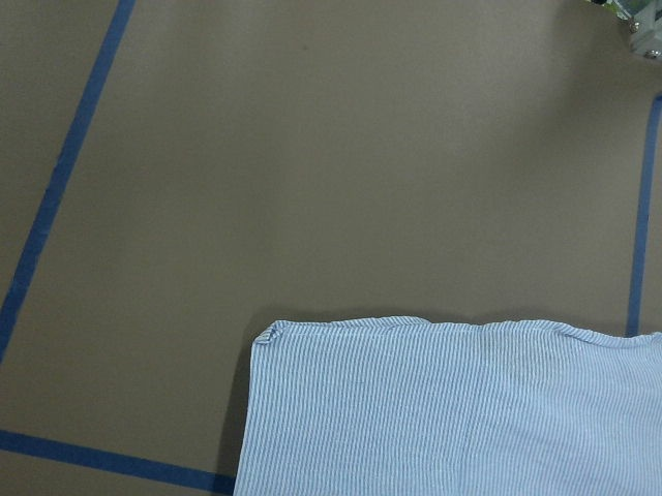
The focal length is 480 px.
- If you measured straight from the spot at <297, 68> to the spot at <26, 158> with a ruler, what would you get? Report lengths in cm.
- About 18cm.
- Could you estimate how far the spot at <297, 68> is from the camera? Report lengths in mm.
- About 330mm from the camera.
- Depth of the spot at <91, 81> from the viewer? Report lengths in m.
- Approximately 0.30m.
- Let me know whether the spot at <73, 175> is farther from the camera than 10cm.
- Yes
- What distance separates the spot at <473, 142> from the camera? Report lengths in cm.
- Around 35cm.
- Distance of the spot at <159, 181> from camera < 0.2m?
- No
